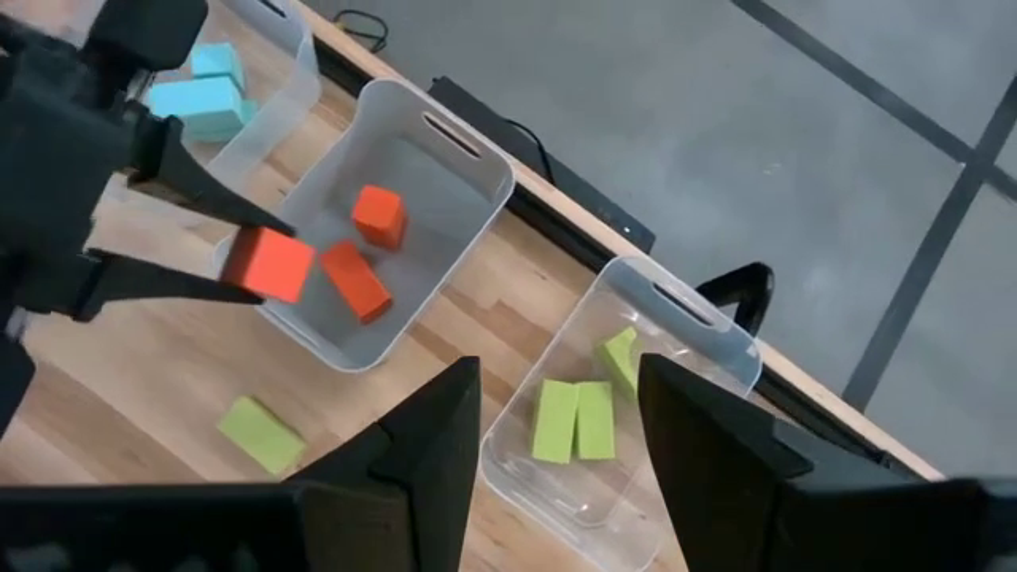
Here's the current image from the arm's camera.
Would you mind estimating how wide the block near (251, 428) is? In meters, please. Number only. 0.033
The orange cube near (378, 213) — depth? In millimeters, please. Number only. 391
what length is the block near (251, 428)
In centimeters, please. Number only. 6.5
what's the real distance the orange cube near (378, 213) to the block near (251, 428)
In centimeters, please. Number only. 19.8
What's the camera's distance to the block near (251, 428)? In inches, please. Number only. 15.9
